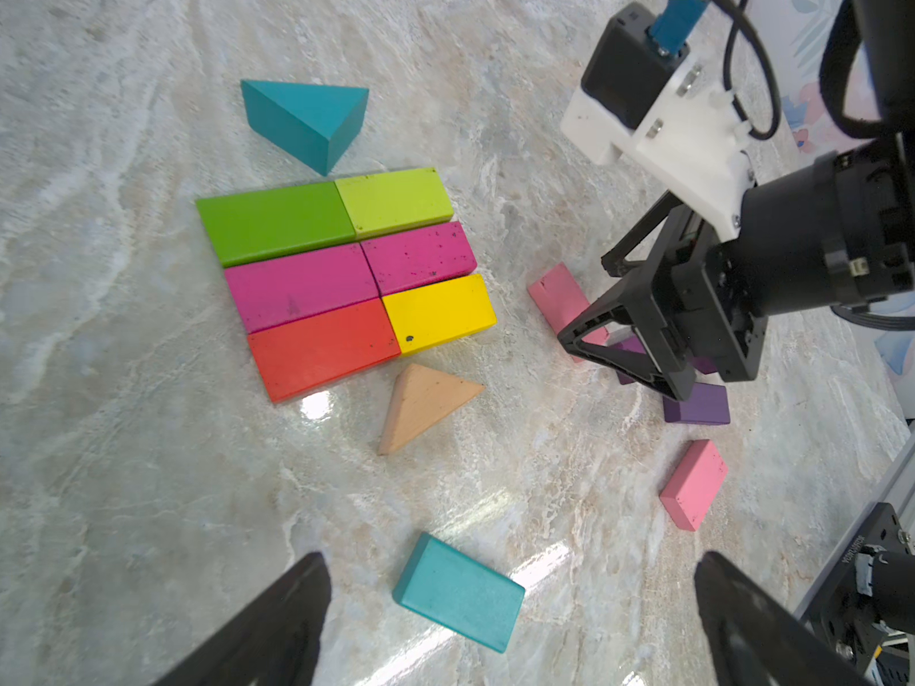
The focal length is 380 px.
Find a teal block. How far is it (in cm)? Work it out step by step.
Location: (457, 590)
Edge pixels: (406, 565), (515, 621)
Apparent span = sqrt((515 - 406)^2 + (621 - 565)^2) = 123 px
Actual span ≈ 6.3 cm
Distance from the camera = focal length * actual span / apparent span = 380 * 6.3 / 123 = 19.5 cm
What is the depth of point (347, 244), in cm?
19.5
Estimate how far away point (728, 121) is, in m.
0.174
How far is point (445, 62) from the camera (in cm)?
27.0
